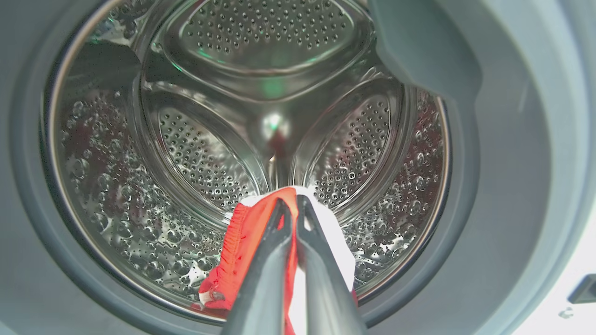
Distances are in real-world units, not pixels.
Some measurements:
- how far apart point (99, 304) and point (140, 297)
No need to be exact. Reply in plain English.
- Close to 34 mm.
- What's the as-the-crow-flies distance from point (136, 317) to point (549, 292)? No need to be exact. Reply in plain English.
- Approximately 303 mm.
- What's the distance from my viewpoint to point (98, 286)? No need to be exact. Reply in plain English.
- It's about 195 mm away.
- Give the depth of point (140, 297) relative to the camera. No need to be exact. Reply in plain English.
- It's about 214 mm away.
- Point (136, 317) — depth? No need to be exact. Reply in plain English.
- It's roughly 195 mm from the lens.
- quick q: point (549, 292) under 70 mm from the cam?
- No
